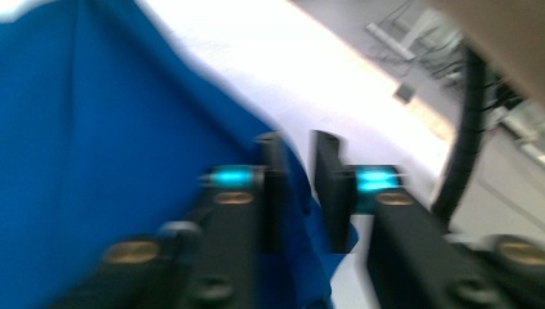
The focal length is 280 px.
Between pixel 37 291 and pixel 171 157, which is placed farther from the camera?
pixel 171 157

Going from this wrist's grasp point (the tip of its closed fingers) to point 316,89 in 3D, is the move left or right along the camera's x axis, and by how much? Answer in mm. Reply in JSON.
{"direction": "right", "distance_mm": 30}

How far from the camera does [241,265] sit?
0.164ft

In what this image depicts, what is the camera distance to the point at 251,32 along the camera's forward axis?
268 millimetres

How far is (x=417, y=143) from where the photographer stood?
0.259 meters

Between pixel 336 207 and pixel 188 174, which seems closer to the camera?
pixel 336 207

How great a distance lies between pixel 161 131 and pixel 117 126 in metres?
0.020

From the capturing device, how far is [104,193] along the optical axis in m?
0.104

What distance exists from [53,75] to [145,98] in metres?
0.042

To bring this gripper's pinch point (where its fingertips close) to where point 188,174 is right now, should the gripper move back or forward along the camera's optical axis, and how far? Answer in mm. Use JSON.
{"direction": "forward", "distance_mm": 20}

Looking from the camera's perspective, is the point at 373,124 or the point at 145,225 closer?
the point at 145,225

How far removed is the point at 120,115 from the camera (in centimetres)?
13.9

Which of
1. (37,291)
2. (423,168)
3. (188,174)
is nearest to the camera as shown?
(37,291)

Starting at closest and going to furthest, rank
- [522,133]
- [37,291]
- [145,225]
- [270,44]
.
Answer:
[37,291]
[145,225]
[270,44]
[522,133]

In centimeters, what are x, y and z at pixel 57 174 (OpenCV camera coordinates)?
(-7.9, 0.7, 10.1)

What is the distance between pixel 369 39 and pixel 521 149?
140.0cm

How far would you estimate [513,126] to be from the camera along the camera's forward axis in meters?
2.156

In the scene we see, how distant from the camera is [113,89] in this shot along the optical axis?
0.488ft

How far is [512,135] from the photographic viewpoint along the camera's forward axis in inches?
83.70

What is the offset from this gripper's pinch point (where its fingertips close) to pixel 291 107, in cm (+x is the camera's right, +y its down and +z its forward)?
(0.5, -3.8, 10.7)

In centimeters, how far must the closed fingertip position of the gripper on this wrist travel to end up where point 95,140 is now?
8.6

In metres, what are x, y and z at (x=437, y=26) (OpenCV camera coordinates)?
(1.814, -1.406, 3.042)

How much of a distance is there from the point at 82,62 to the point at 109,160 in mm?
69

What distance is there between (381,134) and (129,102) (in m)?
0.197

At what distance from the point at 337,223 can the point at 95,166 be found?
0.095 meters

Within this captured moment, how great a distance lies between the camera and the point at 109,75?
15.4cm

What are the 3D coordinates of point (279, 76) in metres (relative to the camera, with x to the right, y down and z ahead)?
(0.006, -0.067, 0.240)
